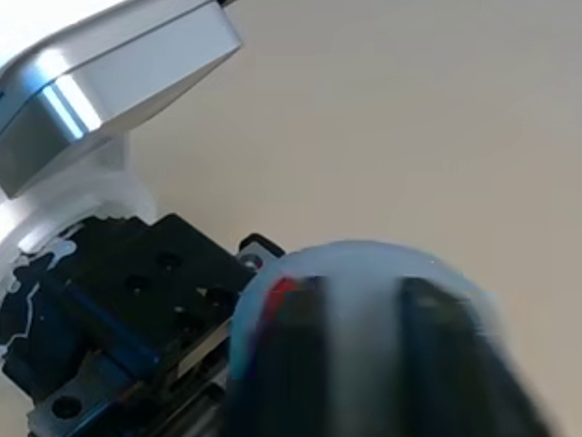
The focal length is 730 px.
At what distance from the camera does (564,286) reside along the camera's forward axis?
364 millimetres

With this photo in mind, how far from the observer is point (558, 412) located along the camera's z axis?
1.019ft

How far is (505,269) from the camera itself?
36.9 cm

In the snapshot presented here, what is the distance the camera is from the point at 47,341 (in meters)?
0.17

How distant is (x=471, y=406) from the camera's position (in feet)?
0.32

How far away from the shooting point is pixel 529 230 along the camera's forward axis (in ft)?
1.28
